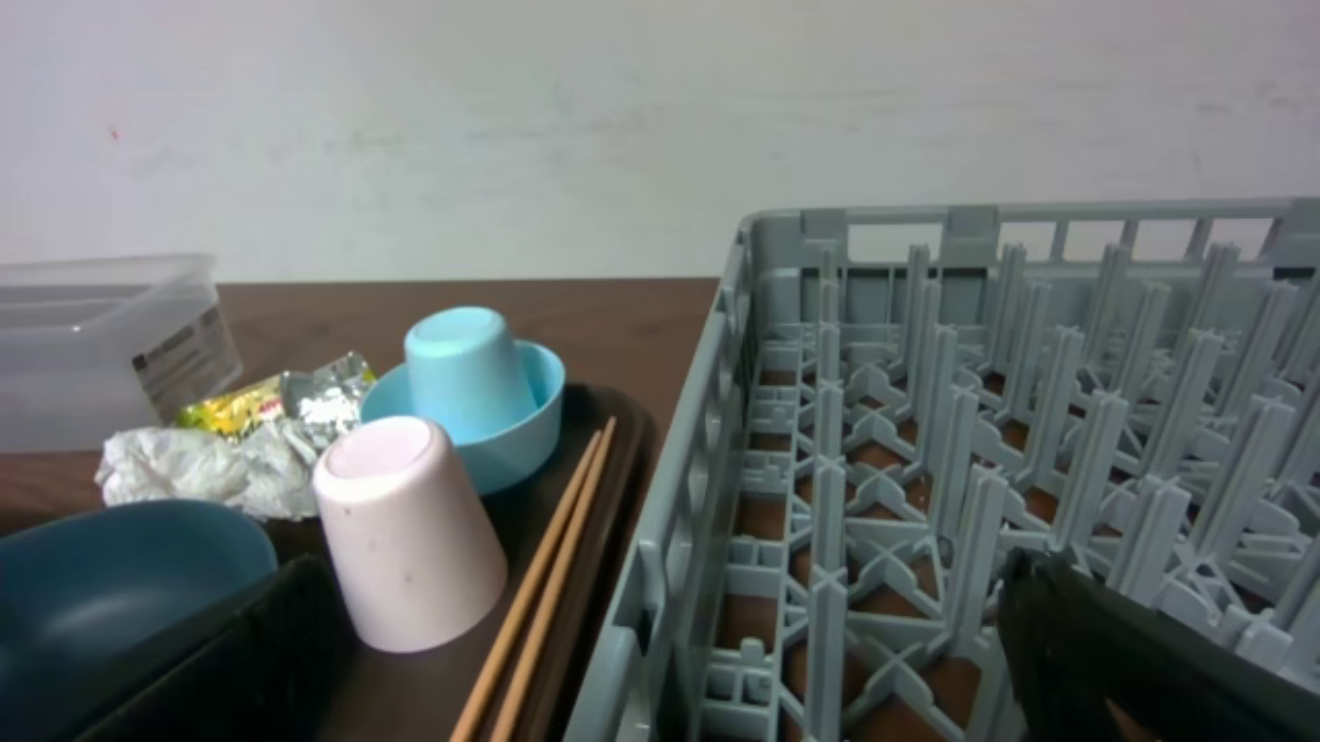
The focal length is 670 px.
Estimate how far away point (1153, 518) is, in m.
0.236
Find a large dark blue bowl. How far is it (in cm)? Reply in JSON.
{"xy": [116, 569], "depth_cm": 33.1}
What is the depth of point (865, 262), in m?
0.465
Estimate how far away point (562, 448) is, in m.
0.400
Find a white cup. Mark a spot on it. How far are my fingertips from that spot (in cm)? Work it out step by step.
Where the fingertips would meet: pixel (652, 614), depth ≈ 9.5 cm
White cup: pixel (409, 534), depth ≈ 26.4 cm
Ahead = object depth − fingertip depth = 26.4 − 9.5 = 16.9 cm
Right of the fingertips ≈ -9.7 cm
Down from the fingertips ≈ 3.1 cm
Distance = √(ahead² + right² + down²) = √(16.9² + (-9.7)² + 3.1²) = 19.7 cm
